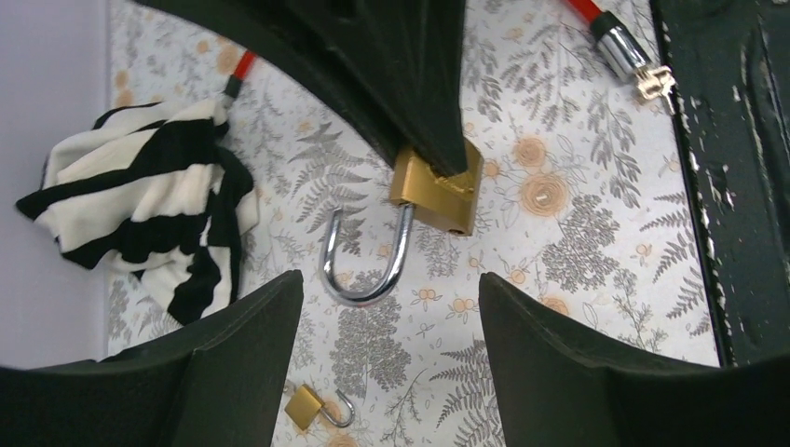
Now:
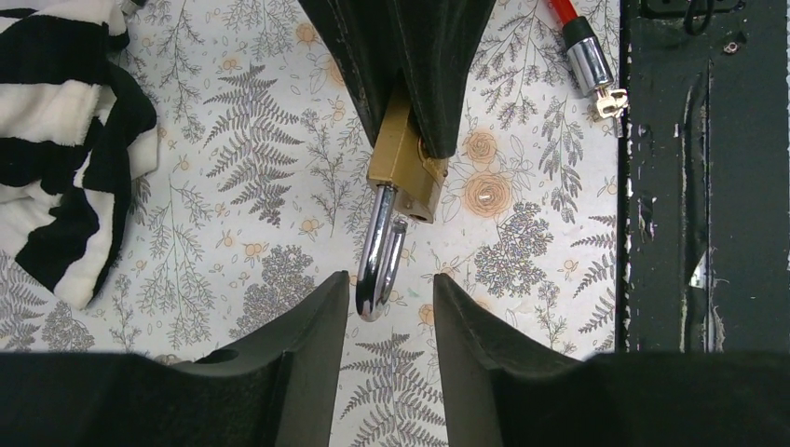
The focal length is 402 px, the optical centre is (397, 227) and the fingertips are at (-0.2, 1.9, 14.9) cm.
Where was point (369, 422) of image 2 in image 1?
[464, 429]
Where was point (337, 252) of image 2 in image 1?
[413, 270]
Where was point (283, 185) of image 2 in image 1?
[359, 219]
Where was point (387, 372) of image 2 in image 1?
[474, 378]
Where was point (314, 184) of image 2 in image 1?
[384, 213]
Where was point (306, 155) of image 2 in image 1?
[374, 189]
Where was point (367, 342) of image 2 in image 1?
[451, 350]
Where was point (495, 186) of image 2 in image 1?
[550, 186]
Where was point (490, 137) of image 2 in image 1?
[537, 141]
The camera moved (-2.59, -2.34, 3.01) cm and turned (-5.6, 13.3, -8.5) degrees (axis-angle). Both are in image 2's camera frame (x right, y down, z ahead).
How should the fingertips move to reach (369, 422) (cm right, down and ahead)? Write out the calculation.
Same point in image 1: (464, 429)
Lens distortion: small
Corrected for the turn = (464, 429) rotated by (5.6, -13.3, 8.5) degrees = (343, 382)
Shift in y = 382 − 422 = -40 px
Pixels from centre = 382 − 227 = 155 px
Depth = (focal length × move down − pixels from centre × move ahead) ÷ shift = (402 × (-2.34) − 155 × 3.01) ÷ (-40) = (-940.68 − 466.55) ÷ (-40) = -1407.23 ÷ (-40) = 35.2 cm
Right of the camera = (x − centre x) × depth ÷ focal length = (369 − 397) × 35.2 ÷ 402 = -2.5 cm
Down from the camera = (y − centre y) × depth ÷ focal length = (422 − 227) × 35.2 ÷ 402 = 17.1 cm
From the fingertips = (right, down, depth) − fingertips = (-2.5, 17.1, 35.2) − (-0.2, 1.9, 14.9) = (-2.3, 15.2, 20.3) cm
Between the fingers? no
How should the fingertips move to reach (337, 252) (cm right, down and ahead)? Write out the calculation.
Same point in image 1: (413, 270)
Lens distortion: small
Corrected for the turn = (413, 270) rotated by (5.6, -13.3, 8.5) degrees = (315, 226)
Shift in y = 226 − 252 = -26 px
Pixels from centre = 226 − 227 = -1 px
Depth = (focal length × move down − pixels from centre × move ahead) ÷ shift = (402 × (-2.34) − (-1) × 3.01) ÷ (-26) = (-940.68 − (-3.01)) ÷ (-26) = -937.67 ÷ (-26) = 36.1 cm
Right of the camera = (x − centre x) × depth ÷ focal length = (337 − 397) × 36.1 ÷ 402 = -5.4 cm
Down from the camera = (y − centre y) × depth ÷ focal length = (252 − 227) × 36.1 ÷ 402 = 2.2 cm
From the fingertips = (right, down, depth) − fingertips = (-5.4, 2.2, 36.1) − (-0.2, 1.9, 14.9) = (-5.2, 0.3, 21.2) cm
Between the fingers? no
